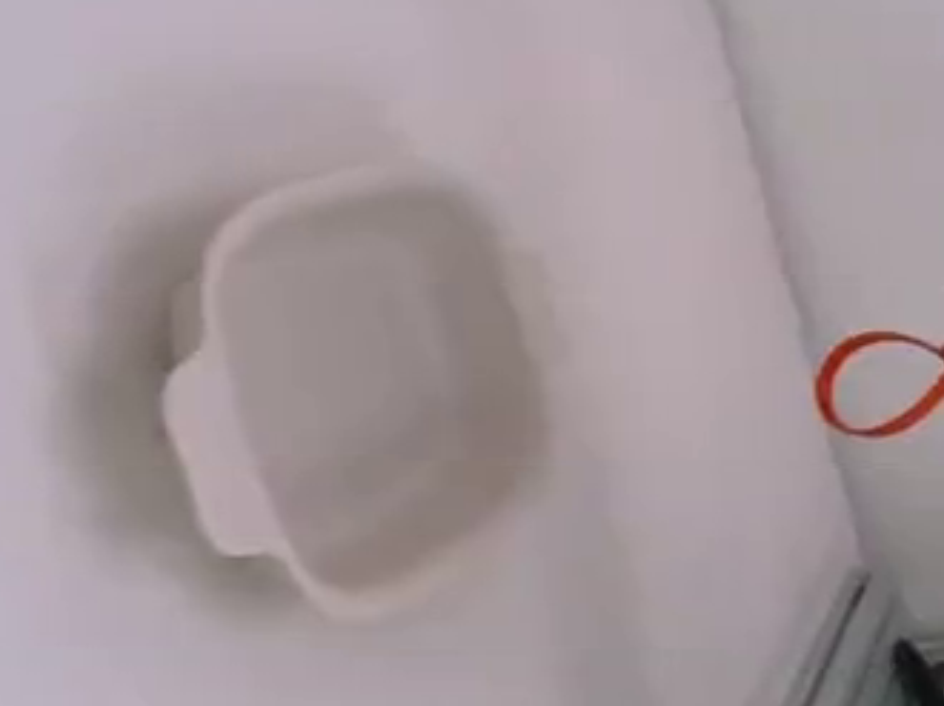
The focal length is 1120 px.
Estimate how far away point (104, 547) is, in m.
0.329
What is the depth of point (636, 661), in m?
0.601
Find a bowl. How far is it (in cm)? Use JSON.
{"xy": [341, 390], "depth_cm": 43.1}
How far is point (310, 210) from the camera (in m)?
0.390
